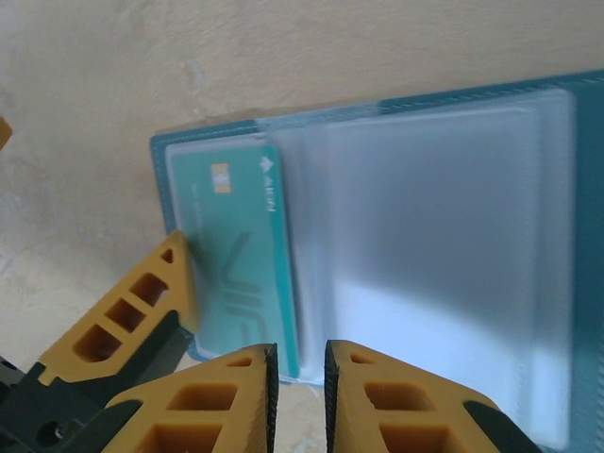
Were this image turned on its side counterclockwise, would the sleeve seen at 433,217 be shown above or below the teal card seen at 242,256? above
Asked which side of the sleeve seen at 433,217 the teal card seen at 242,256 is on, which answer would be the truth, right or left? left
